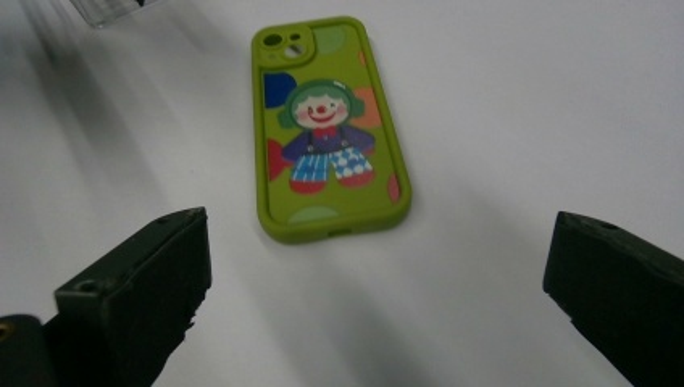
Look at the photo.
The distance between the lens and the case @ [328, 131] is 19 cm.
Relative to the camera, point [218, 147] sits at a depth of 20 cm.
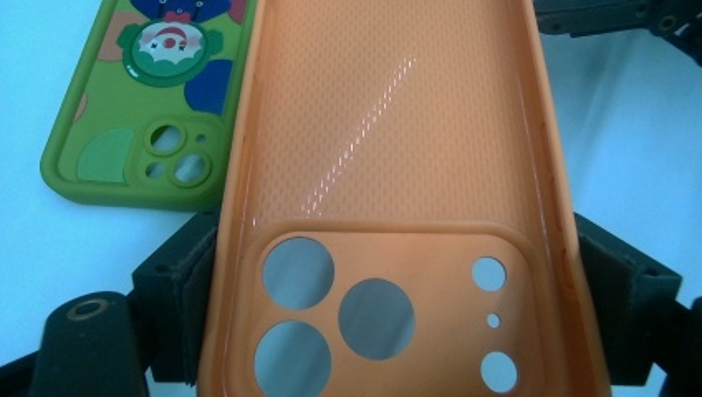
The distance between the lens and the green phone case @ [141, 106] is 16 cm.
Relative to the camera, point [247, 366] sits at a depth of 7 cm.
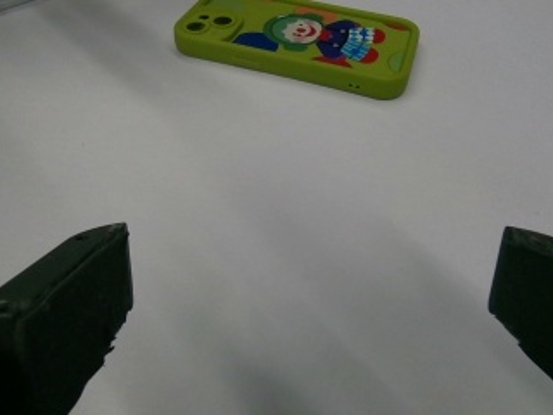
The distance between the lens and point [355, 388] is 13 cm.
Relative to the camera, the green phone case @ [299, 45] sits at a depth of 23 cm.
